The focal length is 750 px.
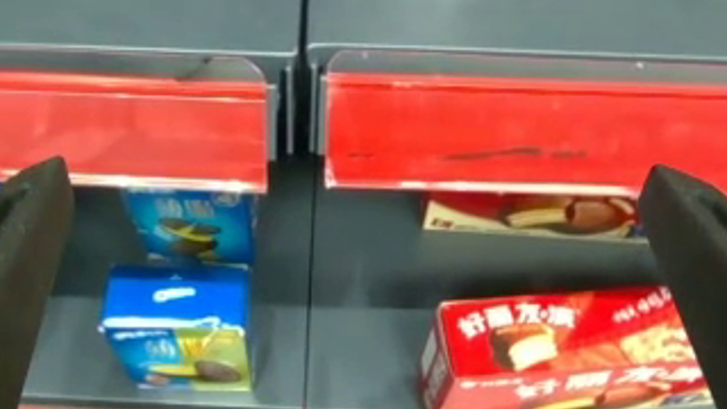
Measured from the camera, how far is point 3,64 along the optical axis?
0.259m

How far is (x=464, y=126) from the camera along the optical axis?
0.240 meters

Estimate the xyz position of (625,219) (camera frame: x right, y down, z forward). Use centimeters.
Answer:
(20.3, 1.2, 59.7)

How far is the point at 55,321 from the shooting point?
555 mm

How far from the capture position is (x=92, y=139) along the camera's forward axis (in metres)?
0.237

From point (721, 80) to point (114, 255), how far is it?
18.49 inches

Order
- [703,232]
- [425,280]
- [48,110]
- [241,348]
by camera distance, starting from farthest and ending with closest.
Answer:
[425,280] → [241,348] → [48,110] → [703,232]

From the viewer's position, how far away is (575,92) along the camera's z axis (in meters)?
0.235

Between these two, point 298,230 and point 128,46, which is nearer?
point 128,46

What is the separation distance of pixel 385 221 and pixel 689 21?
38.4 cm

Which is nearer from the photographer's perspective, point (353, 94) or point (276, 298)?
point (353, 94)

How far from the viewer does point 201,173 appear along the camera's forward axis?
24.3 centimetres

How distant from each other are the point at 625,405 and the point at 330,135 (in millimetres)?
381

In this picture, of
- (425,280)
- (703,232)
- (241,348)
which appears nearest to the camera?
(703,232)

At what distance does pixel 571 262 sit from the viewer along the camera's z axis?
23.61 inches

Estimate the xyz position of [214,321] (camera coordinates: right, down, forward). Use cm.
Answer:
(-8.9, 7.0, 43.5)

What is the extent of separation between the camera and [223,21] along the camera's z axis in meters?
0.263

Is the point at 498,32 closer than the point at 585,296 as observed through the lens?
Yes

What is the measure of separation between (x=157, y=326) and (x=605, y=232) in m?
0.363

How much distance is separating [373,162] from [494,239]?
1.242 feet

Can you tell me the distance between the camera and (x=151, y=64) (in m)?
0.261

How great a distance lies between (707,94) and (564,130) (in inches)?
1.73

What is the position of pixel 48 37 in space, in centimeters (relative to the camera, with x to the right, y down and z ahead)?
(-11.6, -6.1, 26.5)
